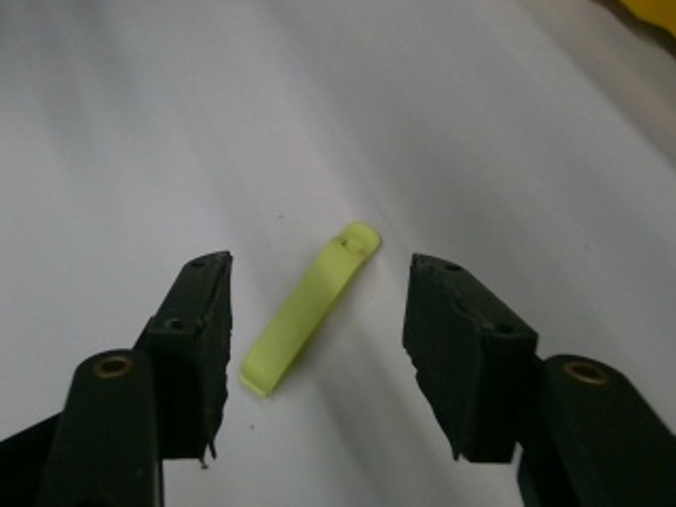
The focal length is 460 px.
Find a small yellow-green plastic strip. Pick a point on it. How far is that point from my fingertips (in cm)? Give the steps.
Where the fingertips would meet: pixel (310, 280), depth ≈ 11.2 cm
Small yellow-green plastic strip: pixel (294, 324), depth ≈ 14.7 cm
Forward = object depth − fingertip depth = 14.7 − 11.2 = 3.5 cm
Right of the fingertips ≈ -0.2 cm
Down from the fingertips ≈ 1.6 cm
Total distance = √(forward² + right² + down²) = √(3.5² + (-0.2)² + 1.6²) = 3.9 cm
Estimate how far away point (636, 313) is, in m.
0.147
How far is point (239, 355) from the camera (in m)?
0.158
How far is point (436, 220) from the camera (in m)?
0.166
